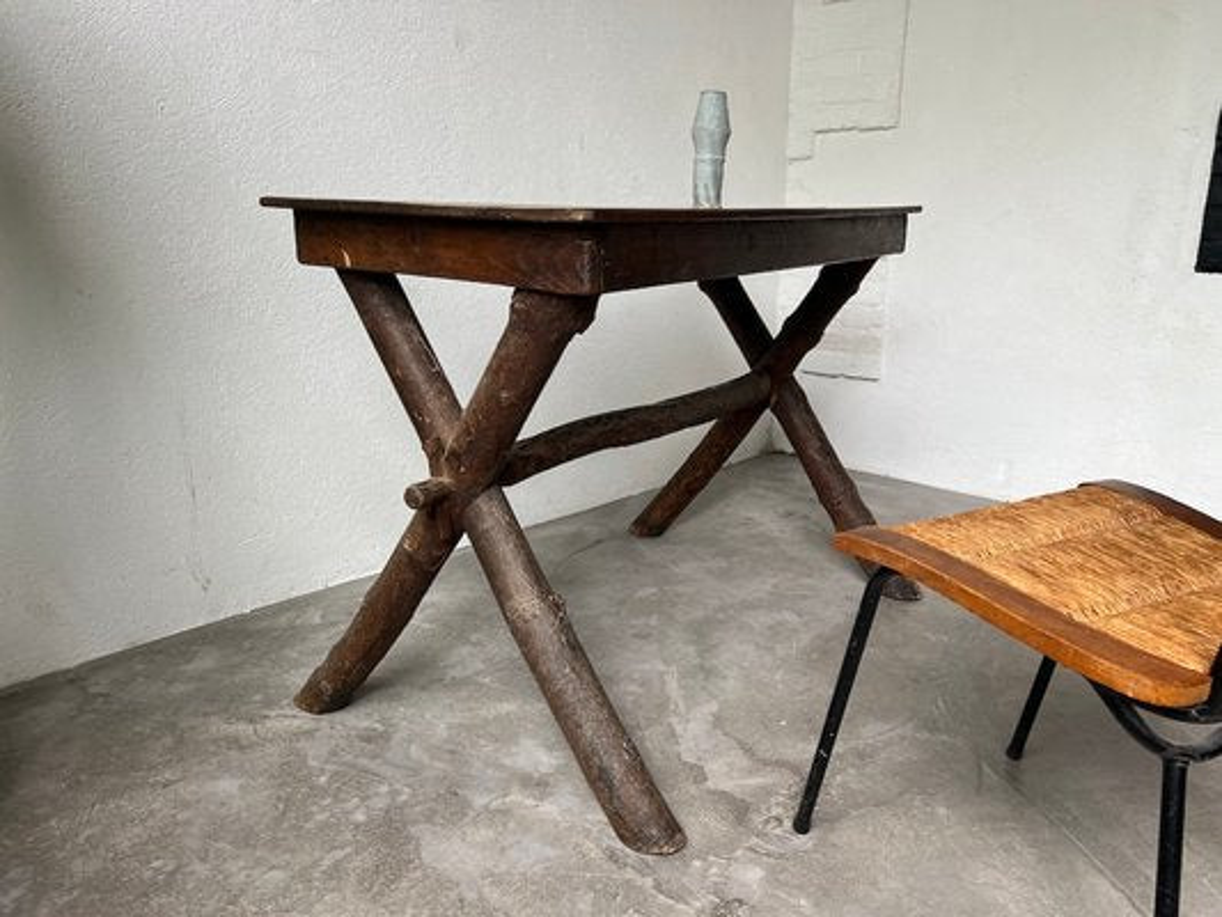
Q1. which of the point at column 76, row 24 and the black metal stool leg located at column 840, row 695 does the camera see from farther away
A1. The point at column 76, row 24 is further.

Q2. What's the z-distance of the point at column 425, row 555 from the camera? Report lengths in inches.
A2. About 83.9 in from the camera.

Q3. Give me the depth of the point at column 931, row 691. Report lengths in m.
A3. Close to 2.350 m.

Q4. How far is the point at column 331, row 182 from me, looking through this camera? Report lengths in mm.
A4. Depth: 2641 mm.

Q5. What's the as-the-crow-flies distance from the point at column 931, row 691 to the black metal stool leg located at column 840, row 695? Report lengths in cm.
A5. Somewhere around 59.2 cm.

